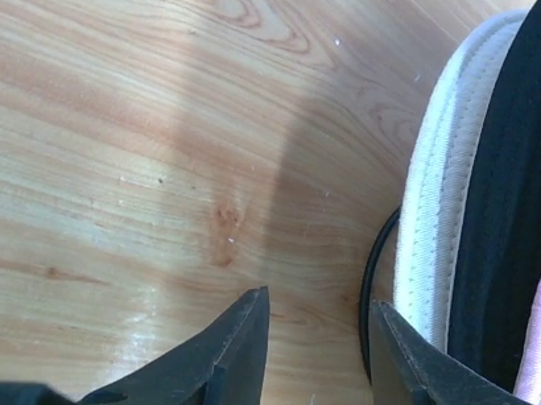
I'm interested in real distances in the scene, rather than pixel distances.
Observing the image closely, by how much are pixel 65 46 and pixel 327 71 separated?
0.12m

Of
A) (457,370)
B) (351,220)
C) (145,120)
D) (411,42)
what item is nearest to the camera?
(457,370)

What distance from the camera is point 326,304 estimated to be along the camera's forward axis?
24.6 centimetres

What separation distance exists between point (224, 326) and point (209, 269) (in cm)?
9.8

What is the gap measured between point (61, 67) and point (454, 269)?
0.479 feet

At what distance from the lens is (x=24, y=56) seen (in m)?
0.18

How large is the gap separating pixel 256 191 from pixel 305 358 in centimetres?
8.0

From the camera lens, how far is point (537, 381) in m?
0.12

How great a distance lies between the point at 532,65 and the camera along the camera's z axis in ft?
0.51

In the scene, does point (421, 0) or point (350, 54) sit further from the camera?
point (421, 0)

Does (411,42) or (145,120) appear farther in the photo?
(411,42)

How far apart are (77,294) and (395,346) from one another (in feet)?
0.40

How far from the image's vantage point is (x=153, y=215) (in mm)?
200

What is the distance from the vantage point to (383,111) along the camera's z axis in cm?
28.3

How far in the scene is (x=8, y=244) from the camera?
6.71 inches

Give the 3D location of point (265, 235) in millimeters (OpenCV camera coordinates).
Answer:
(-2, 15, 229)

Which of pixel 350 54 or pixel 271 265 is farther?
pixel 350 54

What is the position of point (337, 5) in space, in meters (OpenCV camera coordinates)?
(0.034, -0.100, 0.268)

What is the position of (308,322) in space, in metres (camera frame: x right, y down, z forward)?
(0.018, 0.056, 0.238)

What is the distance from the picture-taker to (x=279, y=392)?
22.5 cm

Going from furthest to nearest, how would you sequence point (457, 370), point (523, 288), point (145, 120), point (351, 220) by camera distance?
point (351, 220)
point (145, 120)
point (523, 288)
point (457, 370)

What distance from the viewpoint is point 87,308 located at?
0.18 meters

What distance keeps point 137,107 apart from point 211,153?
1.33 inches
